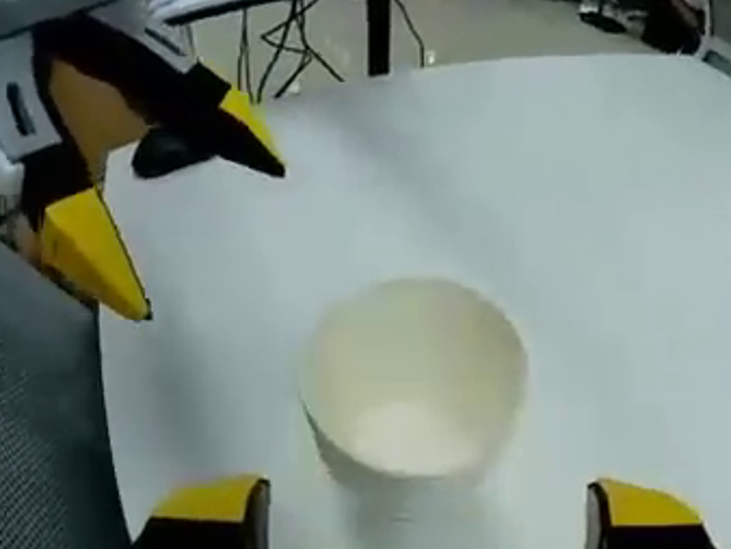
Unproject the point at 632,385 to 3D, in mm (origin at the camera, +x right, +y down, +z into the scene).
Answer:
(169, 74, 248)

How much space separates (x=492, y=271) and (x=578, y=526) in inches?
7.45

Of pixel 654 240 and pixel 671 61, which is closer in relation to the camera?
pixel 654 240

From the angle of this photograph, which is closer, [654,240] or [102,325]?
[102,325]

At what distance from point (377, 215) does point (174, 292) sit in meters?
0.174

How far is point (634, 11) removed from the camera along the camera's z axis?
10.383 ft

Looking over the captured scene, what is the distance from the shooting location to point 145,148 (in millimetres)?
427

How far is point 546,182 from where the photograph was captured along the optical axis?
40.2cm

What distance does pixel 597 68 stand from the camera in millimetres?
648

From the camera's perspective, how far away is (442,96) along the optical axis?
0.536 metres

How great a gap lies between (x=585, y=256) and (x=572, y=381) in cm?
12.2

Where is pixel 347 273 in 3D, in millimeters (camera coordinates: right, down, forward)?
(-13, -1, 326)

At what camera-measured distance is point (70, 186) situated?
0.134 metres

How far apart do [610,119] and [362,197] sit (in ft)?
1.210

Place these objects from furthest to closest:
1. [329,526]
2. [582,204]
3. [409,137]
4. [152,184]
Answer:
[409,137] > [152,184] > [582,204] > [329,526]

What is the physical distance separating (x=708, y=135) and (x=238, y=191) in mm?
635

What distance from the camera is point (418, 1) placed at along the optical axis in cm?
360.5

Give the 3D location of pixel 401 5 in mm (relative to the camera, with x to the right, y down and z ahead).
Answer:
(249, -2361, 3473)

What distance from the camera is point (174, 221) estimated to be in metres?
0.377

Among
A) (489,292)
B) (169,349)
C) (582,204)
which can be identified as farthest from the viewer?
(582,204)

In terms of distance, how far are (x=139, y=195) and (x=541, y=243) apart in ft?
1.237

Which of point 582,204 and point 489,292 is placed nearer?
point 489,292

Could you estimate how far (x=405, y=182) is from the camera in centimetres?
40.2
